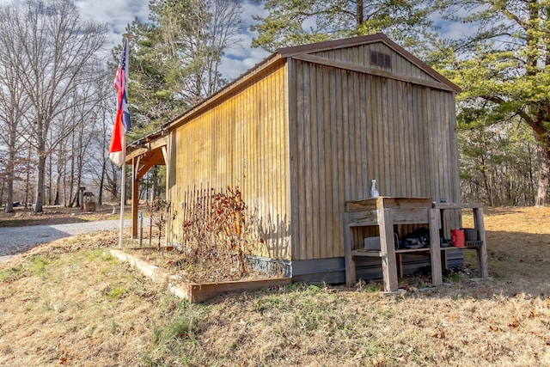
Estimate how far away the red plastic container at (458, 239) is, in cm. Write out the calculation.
Edges: (458, 228), (458, 247)
Actual size ≈ 25.7 cm
Size in pixels = 247 − 228 = 19 px
Focal length ≈ 380 px
Depth = focal length × actual size / size in pixels = 380 × 25.7 / 19 = 514.0 cm
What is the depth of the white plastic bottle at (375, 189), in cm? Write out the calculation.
Edges: (372, 179), (375, 198)
Actual size ≈ 26.0 cm
Size in pixels = √((375 − 372)² + (198 − 179)²) = 19 px
Depth = focal length × actual size / size in pixels = 380 × 26.0 / 19 = 520.0 cm
